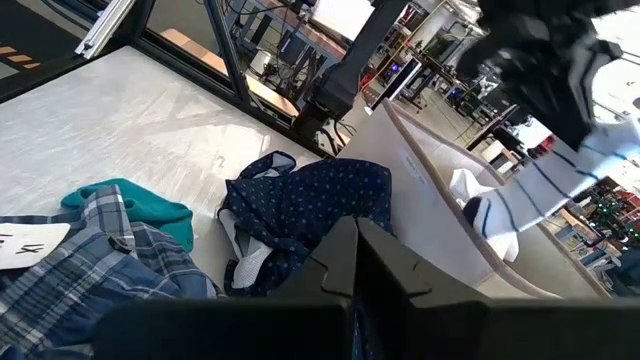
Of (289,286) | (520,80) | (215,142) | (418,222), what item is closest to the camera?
(289,286)

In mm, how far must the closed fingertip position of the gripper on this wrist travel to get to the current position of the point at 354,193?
249

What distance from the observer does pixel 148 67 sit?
0.573 meters

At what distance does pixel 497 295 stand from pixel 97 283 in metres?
0.296

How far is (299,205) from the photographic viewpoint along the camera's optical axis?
37.5cm

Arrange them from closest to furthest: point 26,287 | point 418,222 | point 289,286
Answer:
1. point 289,286
2. point 26,287
3. point 418,222

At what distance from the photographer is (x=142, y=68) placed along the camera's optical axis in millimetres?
560

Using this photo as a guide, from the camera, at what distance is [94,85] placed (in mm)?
457

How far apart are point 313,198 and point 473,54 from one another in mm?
219

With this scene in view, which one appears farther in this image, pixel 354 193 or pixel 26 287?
pixel 354 193

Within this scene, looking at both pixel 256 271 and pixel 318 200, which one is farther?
pixel 318 200

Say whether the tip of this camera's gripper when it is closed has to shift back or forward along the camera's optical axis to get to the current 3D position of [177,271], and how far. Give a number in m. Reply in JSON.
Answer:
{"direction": "forward", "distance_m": 0.094}

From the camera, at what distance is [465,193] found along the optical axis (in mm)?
488

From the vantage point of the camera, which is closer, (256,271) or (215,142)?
(256,271)

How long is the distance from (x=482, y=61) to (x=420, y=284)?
25.1 cm

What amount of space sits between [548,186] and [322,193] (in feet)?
0.745

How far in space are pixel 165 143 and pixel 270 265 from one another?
257 mm

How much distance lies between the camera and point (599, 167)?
26.8 centimetres

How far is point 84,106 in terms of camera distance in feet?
1.371

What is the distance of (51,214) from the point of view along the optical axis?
29.6 centimetres

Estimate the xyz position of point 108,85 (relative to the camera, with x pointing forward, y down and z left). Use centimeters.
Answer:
(47.6, -14.2, 31.5)

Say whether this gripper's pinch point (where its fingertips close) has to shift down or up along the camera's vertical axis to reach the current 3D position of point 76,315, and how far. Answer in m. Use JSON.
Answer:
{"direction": "down", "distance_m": 0.042}

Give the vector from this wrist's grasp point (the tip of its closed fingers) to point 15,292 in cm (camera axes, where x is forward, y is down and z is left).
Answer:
(2.8, 2.9, 14.1)

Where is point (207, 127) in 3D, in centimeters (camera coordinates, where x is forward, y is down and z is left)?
(54.5, -9.0, 19.0)

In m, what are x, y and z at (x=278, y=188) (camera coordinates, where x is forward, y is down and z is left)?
(0.404, 0.009, 0.052)

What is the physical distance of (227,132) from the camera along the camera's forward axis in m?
0.572

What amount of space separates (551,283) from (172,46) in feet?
2.554
